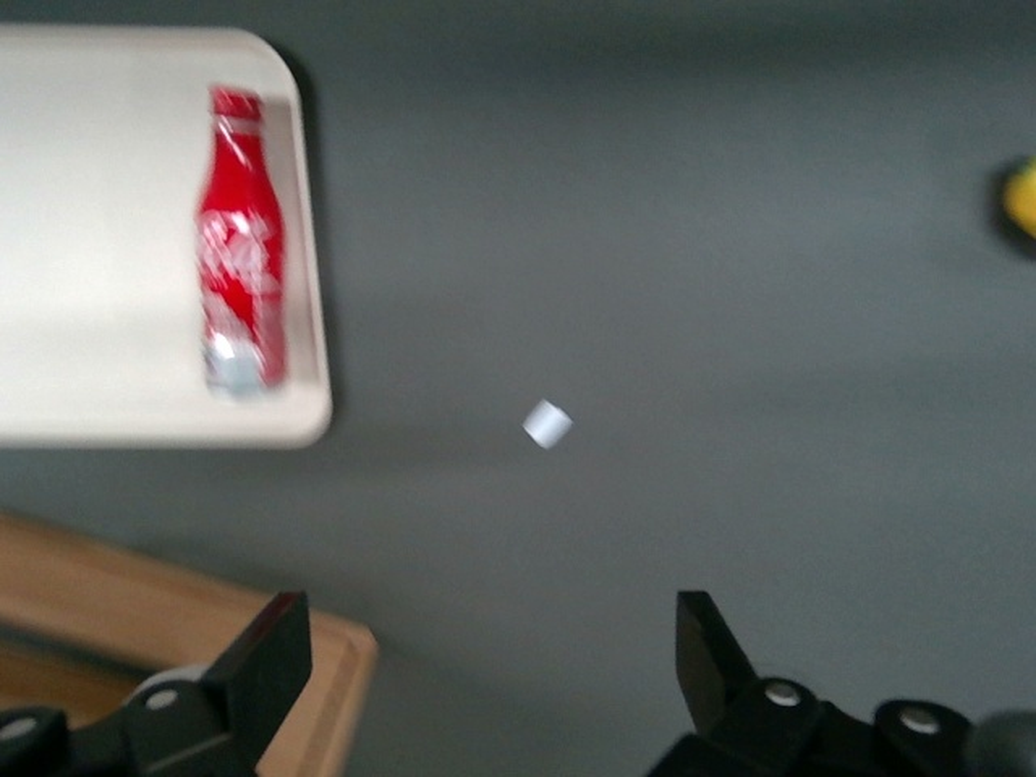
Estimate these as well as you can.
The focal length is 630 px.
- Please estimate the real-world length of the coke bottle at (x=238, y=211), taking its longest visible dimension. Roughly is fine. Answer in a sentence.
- A ruler laid along the coke bottle at (x=238, y=211) would read about 185mm.
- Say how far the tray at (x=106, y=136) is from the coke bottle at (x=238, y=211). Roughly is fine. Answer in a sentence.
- distance from the tray at (x=106, y=136) to the coke bottle at (x=238, y=211) is roughly 115mm
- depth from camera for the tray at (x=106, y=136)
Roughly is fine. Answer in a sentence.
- The tray at (x=106, y=136) appears at a camera distance of 394mm.
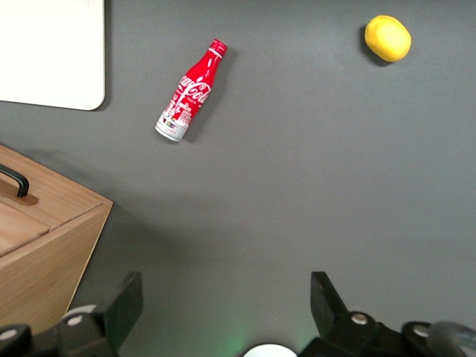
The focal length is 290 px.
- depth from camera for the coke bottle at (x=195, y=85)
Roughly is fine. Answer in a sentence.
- The coke bottle at (x=195, y=85) appears at a camera distance of 482mm.
